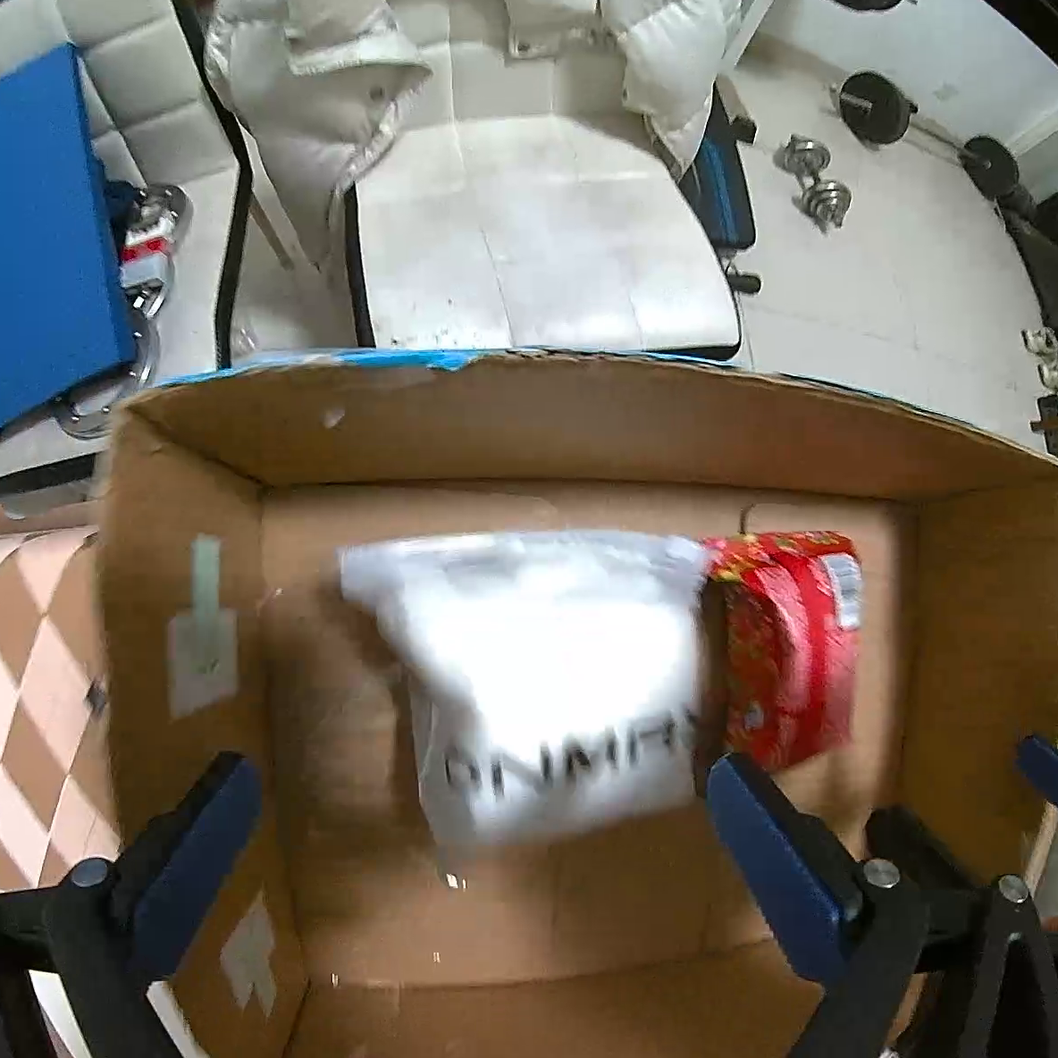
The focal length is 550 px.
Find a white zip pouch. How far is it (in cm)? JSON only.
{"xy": [549, 676], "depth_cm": 15.3}
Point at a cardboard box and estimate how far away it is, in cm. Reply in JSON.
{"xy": [656, 434], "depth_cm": 14.8}
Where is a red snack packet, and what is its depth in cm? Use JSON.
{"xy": [790, 650], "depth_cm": 17.6}
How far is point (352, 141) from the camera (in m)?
0.450
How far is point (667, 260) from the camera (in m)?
0.514
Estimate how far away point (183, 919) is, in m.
0.071
